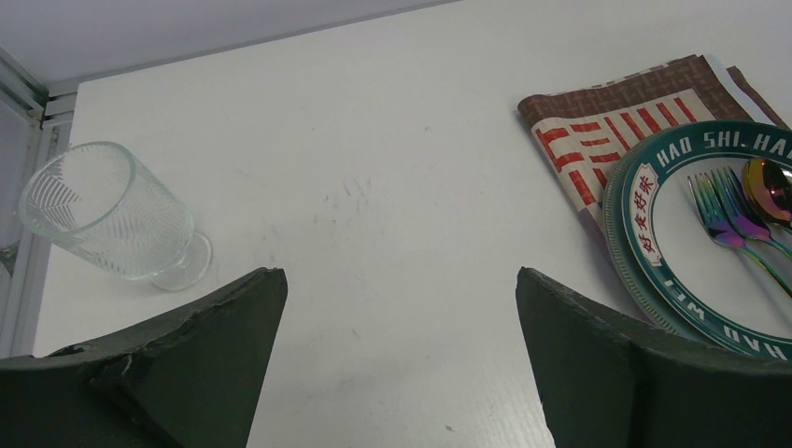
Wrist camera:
How far away along the pointing direction is the plate located at [711, 284] from the gripper fingertips? Reply in plain English. Answer: Along where the gripper points, the separation between its tips and the plate located at [711, 284] is 2.7 inches.
Distance of the spoon located at [766, 184] from the lens? Reply in plain English. Answer: Looking through the camera, the spoon located at [766, 184] is about 11.7 inches away.
The gripper needs to line up with the plate located at [711, 284]; what side-to-side move does that take? Reply in plain English. Answer: The left-right offset of the plate located at [711, 284] with respect to the end effector is 8.6 inches right.
how far sideways is the spoon located at [766, 184] from the tool tip
Reply in plain English. Answer: The horizontal offset in the image from the tool tip to the spoon located at [766, 184] is 10.7 inches right.
